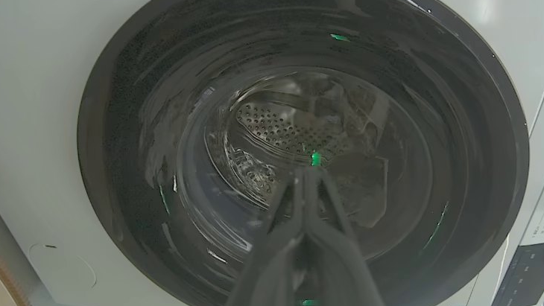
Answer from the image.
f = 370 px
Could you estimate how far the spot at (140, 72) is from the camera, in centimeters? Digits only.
38.1
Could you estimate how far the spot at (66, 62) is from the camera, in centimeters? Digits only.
42.3
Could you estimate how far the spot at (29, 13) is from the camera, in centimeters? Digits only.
40.1
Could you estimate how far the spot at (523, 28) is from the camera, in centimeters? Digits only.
32.7
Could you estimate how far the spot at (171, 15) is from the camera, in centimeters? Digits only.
34.2
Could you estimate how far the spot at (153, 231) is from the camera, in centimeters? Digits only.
49.5
